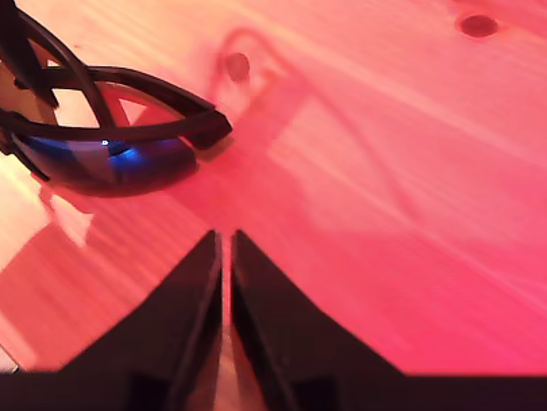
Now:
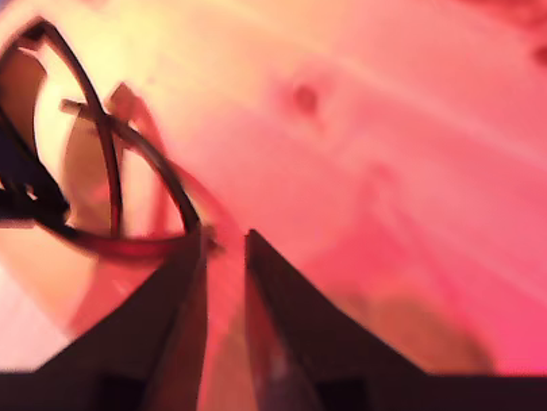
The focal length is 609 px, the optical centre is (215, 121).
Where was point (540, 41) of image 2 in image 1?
[469, 11]
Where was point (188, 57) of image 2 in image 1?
[117, 23]
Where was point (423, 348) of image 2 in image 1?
[349, 312]
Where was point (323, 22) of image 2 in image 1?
out of view
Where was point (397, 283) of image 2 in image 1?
[325, 247]
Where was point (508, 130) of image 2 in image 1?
[437, 96]
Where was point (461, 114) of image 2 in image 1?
[391, 80]
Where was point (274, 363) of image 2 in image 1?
on the gripper
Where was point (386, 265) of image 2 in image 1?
[314, 230]
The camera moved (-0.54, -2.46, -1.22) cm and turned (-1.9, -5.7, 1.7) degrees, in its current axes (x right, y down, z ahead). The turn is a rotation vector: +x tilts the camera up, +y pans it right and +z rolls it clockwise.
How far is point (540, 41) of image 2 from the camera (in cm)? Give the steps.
In image 1: (469, 11)
Lens distortion: small
Corrected for the turn = (469, 11) rotated by (1.9, 5.7, -1.7) degrees = (542, -25)
Shift in y = -25 − 41 = -66 px
Pixels from centre = -25 − 121 = -146 px
Depth = (focal length × move down − pixels from centre × move ahead) ÷ shift = (609 × (-2.46) − (-146) × (-1.22)) ÷ (-66) = (-1498.14 − 178.12) ÷ (-66) = -1676.26 ÷ (-66) = 25.4 cm
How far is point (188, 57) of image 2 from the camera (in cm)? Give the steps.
In image 1: (117, 23)
Lens distortion: small
Corrected for the turn = (117, 23) rotated by (1.9, 5.7, -1.7) degrees = (175, 5)
Shift in y = 5 − 57 = -52 px
Pixels from centre = 5 − 121 = -116 px
Depth = (focal length × move down − pixels from centre × move ahead) ÷ shift = (609 × (-2.46) − (-116) × (-1.22)) ÷ (-52) = (-1498.14 − 141.52) ÷ (-52) = -1639.66 ÷ (-52) = 31.5 cm
